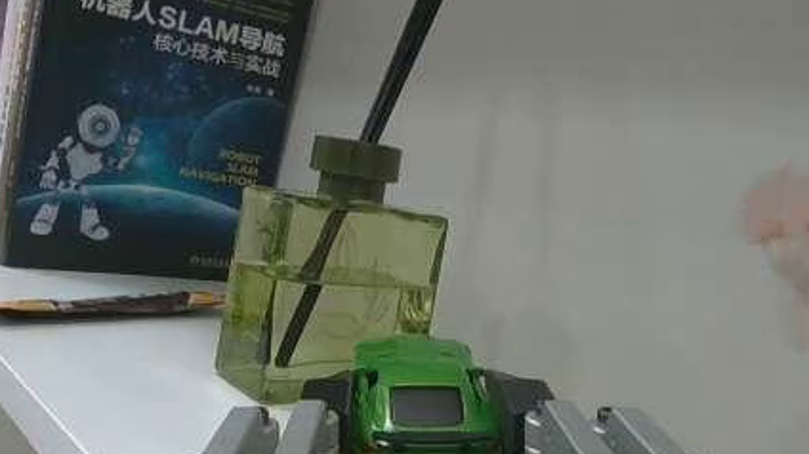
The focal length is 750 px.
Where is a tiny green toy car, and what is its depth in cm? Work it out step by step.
Location: (422, 409)
Opposite edges: (352, 398), (489, 398)
Span in pixels = 489 − 352 = 137 px
True span ≈ 3.6 cm
Distance from the camera = focal length × true span / span in pixels = 750 × 3.6 / 137 = 19.7 cm
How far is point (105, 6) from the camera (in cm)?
52.2
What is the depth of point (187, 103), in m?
0.561
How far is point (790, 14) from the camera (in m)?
0.317
